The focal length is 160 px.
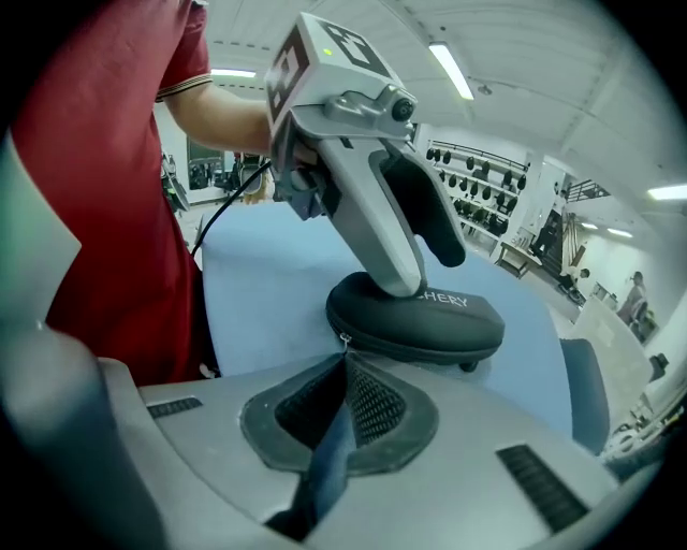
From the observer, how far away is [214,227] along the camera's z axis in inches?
11.26

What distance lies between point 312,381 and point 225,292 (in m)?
0.146

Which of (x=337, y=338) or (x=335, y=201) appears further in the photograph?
(x=337, y=338)

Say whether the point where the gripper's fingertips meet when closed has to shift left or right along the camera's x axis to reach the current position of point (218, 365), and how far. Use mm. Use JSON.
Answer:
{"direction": "left", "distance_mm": 92}

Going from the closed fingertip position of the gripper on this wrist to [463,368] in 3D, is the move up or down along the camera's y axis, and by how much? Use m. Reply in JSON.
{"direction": "down", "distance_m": 0.041}

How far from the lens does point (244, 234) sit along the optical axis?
0.274 metres

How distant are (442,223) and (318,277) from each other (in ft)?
0.498

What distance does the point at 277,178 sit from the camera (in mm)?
103

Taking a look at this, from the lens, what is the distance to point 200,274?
0.584ft

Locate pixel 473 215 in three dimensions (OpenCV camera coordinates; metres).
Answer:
(2.536, -1.168, 2.637)

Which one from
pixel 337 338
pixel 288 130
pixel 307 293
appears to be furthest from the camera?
pixel 307 293

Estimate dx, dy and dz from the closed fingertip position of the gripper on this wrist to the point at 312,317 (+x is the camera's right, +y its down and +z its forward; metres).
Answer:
(-0.026, -0.011, 0.046)

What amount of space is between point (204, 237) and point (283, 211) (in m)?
0.237

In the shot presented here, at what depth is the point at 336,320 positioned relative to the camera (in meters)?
0.119

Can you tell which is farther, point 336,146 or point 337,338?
point 337,338

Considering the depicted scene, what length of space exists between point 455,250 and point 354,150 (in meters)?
0.099

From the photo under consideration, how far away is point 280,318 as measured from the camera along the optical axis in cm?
14.5

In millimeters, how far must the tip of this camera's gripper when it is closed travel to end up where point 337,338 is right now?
32

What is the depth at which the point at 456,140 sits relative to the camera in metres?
2.798

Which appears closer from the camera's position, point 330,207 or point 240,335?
point 330,207

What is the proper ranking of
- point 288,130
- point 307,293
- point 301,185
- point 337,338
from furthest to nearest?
point 307,293, point 337,338, point 301,185, point 288,130

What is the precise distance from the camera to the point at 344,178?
0.072 meters

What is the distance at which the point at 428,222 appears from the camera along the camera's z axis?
12.4 cm

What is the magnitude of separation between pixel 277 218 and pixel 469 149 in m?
4.730

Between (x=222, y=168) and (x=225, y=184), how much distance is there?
49.9 cm

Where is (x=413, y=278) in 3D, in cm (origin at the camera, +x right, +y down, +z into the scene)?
(3.2, 0.2, 7.5)

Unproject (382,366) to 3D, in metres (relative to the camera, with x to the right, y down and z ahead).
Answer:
(0.021, 0.053, 0.084)
